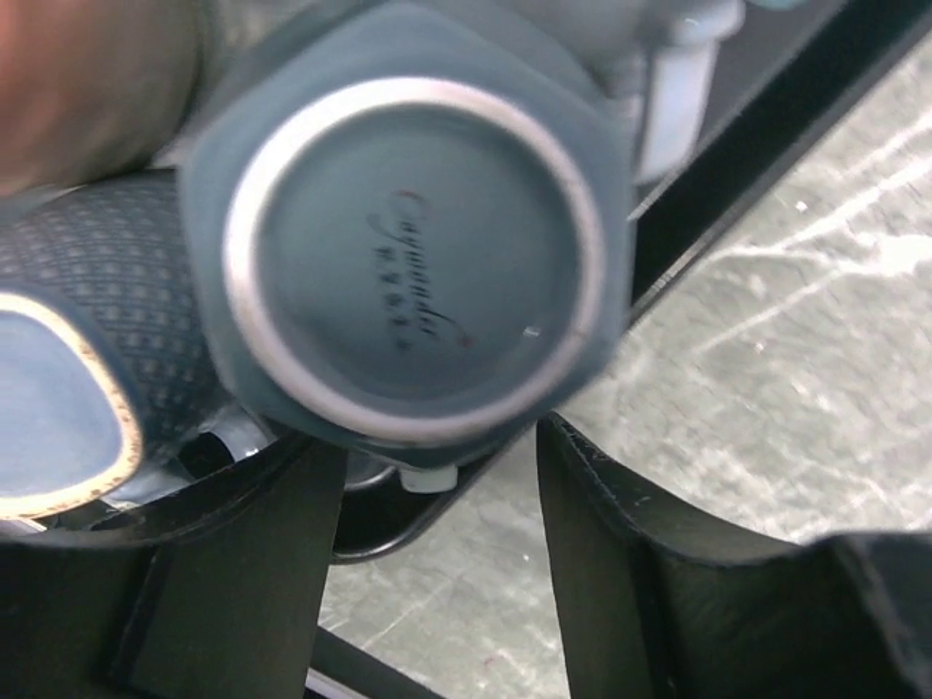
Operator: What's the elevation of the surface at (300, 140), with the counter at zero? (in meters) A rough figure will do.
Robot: 0.11
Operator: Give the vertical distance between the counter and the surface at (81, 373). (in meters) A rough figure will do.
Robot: 0.09
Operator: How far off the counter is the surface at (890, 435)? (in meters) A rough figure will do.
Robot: 0.00
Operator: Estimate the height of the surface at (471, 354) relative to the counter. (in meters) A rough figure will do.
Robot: 0.11
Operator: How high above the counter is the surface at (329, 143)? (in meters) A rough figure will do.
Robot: 0.11
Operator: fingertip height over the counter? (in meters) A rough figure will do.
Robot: 0.05
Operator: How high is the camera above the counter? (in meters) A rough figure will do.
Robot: 0.18
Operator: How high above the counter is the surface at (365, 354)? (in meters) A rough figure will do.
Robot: 0.11
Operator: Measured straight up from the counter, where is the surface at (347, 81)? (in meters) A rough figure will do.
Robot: 0.11
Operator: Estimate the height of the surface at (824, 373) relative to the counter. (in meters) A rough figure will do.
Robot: 0.00
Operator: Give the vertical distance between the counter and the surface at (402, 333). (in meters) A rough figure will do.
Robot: 0.11
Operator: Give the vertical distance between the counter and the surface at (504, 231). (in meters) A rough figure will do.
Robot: 0.11
